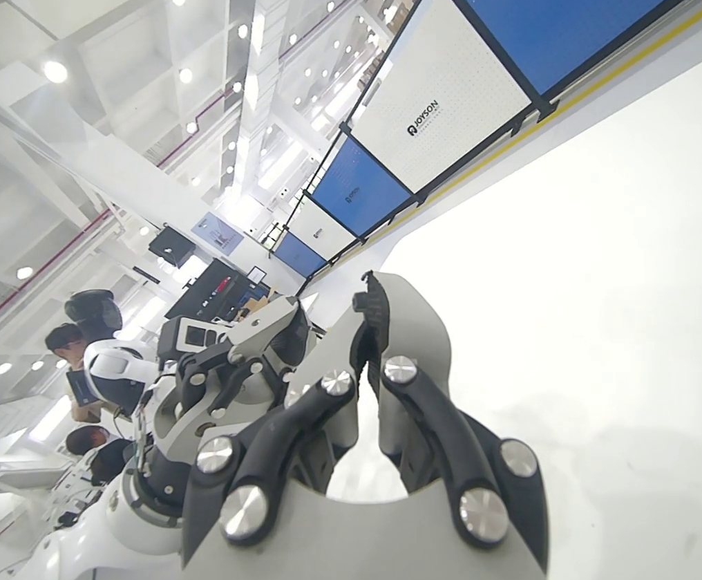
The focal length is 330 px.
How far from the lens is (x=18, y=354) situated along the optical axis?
5958 mm

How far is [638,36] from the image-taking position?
1531mm

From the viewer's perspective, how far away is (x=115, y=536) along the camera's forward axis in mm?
206

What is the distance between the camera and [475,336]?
11.68 inches

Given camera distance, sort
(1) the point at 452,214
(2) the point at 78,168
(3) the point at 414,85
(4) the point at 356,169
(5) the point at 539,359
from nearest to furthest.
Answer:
(5) the point at 539,359
(1) the point at 452,214
(3) the point at 414,85
(4) the point at 356,169
(2) the point at 78,168

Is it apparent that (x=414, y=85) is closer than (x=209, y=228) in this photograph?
Yes

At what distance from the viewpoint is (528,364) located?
22.6 centimetres

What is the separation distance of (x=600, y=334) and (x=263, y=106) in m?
7.651

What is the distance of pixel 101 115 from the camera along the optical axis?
5.548m

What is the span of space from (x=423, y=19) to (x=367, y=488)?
2575 mm

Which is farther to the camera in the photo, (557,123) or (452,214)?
(557,123)

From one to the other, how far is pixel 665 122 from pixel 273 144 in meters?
7.278

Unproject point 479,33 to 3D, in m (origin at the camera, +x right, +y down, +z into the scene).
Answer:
(0.803, -1.558, 1.881)

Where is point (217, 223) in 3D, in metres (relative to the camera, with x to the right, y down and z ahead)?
(-2.114, -1.086, 5.308)

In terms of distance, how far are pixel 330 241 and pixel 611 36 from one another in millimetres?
3490

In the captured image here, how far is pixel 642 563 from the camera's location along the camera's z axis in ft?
0.383

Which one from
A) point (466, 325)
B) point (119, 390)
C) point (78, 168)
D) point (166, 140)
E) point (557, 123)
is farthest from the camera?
point (166, 140)

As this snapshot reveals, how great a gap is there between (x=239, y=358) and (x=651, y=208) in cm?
31.2

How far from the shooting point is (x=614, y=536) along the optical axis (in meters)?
0.129

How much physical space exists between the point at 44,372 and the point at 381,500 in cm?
843.9

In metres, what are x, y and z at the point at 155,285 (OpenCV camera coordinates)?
(-3.491, -0.070, 5.909)

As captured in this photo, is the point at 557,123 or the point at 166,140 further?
the point at 166,140

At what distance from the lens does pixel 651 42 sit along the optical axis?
1.433 metres
